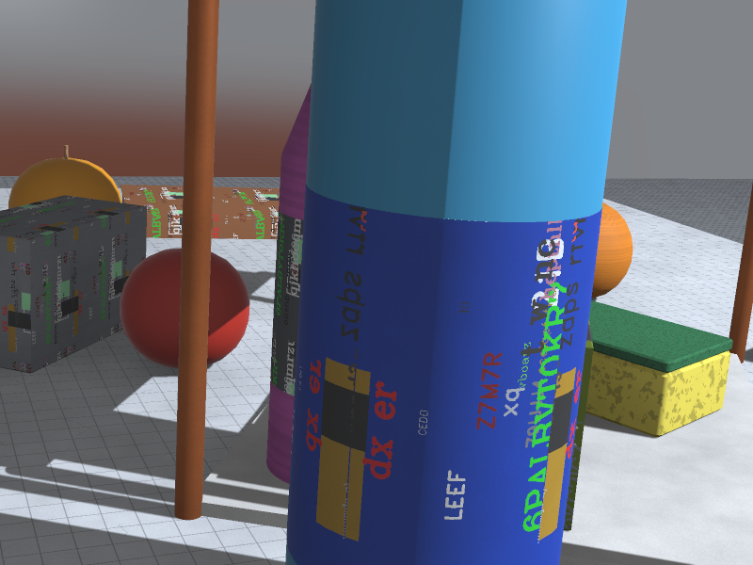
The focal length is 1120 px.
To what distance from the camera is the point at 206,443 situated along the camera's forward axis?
528 mm

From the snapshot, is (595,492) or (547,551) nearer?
(547,551)

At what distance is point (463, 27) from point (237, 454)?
279mm

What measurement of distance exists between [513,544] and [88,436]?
10.67 inches

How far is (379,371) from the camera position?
30.5 centimetres

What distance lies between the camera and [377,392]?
307mm

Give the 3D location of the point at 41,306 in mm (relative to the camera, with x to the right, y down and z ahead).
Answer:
(-181, 13, 604)

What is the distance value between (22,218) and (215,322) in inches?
5.24

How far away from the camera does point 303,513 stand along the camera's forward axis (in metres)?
0.336

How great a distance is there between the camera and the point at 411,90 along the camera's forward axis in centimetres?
28.6

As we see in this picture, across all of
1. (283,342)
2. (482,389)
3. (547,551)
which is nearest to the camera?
(482,389)

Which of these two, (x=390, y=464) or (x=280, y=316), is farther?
(x=280, y=316)

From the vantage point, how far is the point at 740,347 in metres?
0.710

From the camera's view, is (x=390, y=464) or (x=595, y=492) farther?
(x=595, y=492)

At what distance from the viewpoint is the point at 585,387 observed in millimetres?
436

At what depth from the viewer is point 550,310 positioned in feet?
1.004

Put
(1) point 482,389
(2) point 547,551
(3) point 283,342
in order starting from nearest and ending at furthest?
(1) point 482,389 < (2) point 547,551 < (3) point 283,342

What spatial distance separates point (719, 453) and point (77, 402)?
0.322 meters

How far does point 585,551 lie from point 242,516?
5.42 inches

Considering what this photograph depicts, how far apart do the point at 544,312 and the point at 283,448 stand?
0.661ft

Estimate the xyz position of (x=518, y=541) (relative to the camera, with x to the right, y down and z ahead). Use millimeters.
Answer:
(41, 75, 321)

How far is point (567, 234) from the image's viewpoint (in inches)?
11.93

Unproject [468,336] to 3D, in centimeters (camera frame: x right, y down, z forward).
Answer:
(2.5, 1.4, 29.9)
